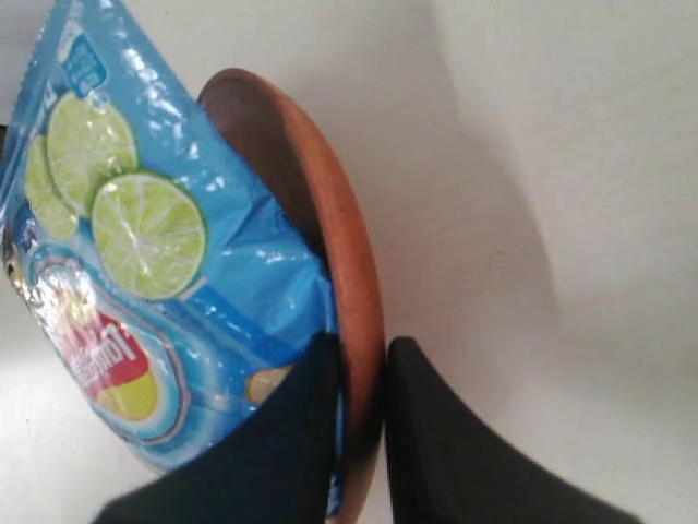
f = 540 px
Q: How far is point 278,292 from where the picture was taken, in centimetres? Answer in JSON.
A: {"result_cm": 11.5}
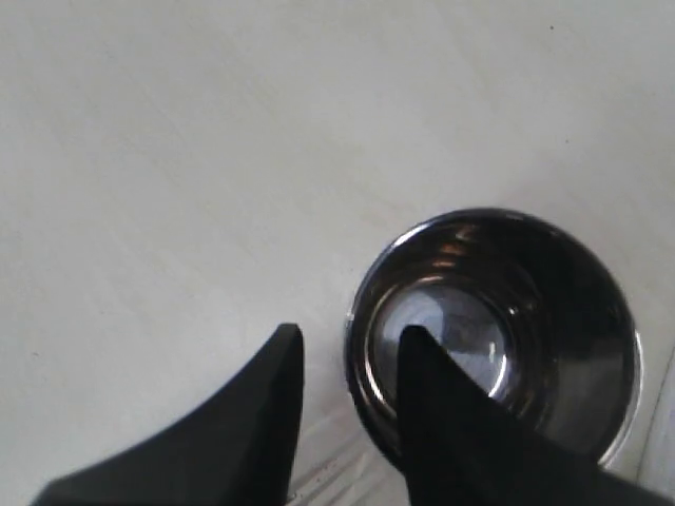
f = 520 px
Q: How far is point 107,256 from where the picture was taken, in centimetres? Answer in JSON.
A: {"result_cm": 20.6}
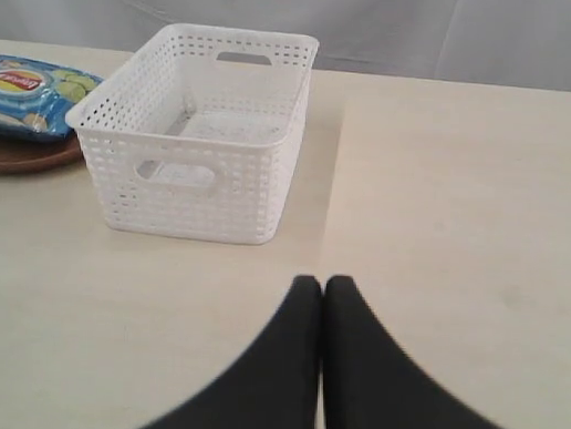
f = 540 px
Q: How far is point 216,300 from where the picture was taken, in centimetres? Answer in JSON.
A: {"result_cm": 36.6}
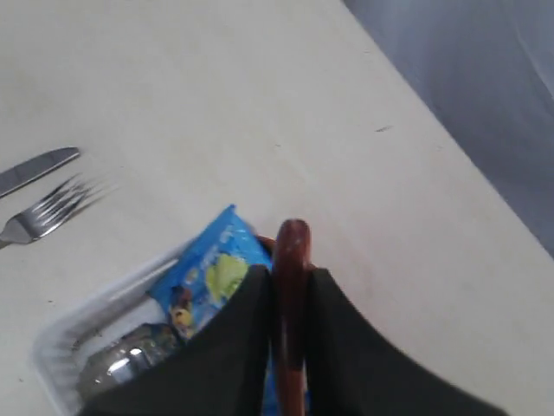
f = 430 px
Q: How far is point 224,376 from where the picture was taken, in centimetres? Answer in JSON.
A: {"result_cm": 6.4}
